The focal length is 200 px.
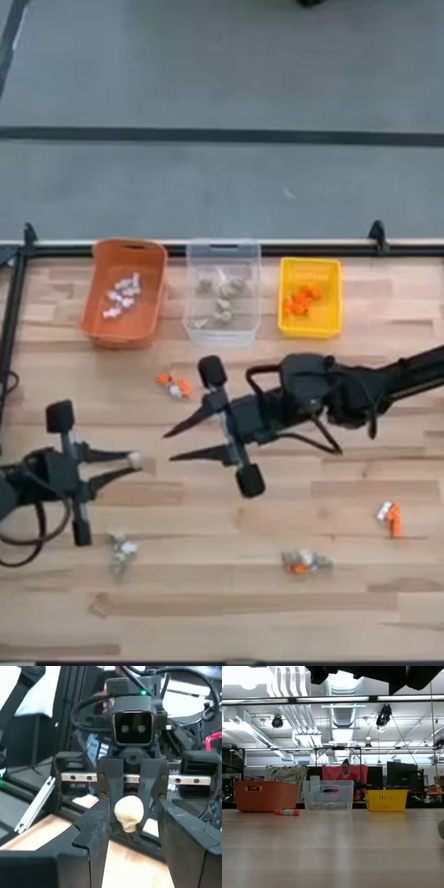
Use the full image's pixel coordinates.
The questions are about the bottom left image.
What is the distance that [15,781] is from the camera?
2.159ft

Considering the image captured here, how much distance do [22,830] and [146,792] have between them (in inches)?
15.40

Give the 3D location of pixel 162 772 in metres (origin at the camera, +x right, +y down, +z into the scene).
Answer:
(0.052, -0.004, 0.201)

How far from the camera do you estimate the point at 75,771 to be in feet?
0.79

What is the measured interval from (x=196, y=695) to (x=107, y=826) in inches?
129.15

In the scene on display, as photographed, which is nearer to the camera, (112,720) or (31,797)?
(112,720)

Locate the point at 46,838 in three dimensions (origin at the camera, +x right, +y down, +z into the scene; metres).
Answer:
(-0.149, 0.142, 0.470)

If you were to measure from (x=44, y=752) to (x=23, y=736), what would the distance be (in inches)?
18.96

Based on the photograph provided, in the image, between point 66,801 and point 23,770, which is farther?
point 23,770

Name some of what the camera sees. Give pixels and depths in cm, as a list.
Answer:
- skull [129,813]: 14.8 cm

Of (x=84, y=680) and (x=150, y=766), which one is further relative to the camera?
(x=84, y=680)

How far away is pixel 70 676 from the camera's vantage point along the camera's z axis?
0.47m

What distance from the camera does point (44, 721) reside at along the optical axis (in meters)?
3.18

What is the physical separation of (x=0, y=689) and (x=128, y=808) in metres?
2.81

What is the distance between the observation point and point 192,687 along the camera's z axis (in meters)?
2.85

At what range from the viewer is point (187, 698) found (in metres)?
2.90

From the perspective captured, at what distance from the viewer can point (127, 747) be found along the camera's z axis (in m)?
0.23

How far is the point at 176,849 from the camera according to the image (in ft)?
0.26
